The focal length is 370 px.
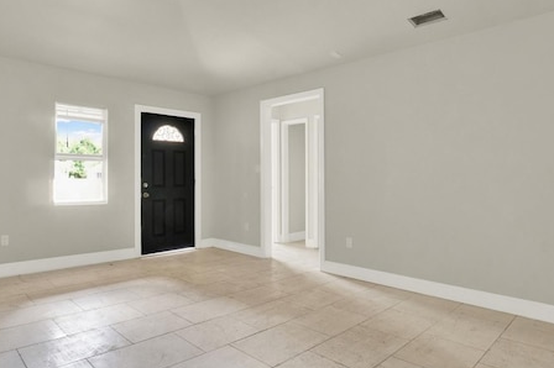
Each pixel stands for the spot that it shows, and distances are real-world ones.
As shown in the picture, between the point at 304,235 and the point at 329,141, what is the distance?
322cm

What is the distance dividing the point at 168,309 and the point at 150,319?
0.27 m

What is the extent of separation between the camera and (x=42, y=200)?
178 inches

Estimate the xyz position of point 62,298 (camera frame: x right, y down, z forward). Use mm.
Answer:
(-2136, 1134, 3498)

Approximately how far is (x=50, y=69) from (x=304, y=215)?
5.16m

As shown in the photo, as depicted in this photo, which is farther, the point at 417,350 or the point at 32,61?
the point at 32,61

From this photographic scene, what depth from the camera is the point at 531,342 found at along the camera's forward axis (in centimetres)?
292

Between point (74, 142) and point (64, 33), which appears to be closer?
point (64, 33)

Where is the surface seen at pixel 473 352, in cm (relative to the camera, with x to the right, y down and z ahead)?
(135, 117, 271)

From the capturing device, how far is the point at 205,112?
21.0 ft

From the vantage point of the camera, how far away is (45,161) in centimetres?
452

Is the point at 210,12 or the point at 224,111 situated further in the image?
the point at 224,111

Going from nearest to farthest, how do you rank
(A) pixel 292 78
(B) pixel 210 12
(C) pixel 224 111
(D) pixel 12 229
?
1. (B) pixel 210 12
2. (D) pixel 12 229
3. (A) pixel 292 78
4. (C) pixel 224 111

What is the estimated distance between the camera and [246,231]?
5.99 meters

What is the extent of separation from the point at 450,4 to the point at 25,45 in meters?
4.30

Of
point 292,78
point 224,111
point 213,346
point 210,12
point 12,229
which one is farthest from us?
point 224,111

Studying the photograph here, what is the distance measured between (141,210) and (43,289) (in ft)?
6.54

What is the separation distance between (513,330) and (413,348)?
3.35 feet

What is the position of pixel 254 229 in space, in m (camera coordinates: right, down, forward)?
(-0.39, 0.72, 5.89)

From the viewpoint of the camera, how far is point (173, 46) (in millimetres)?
4051

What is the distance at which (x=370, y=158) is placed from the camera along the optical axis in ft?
14.7

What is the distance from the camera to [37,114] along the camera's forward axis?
4.48 m

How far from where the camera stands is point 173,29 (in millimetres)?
3596
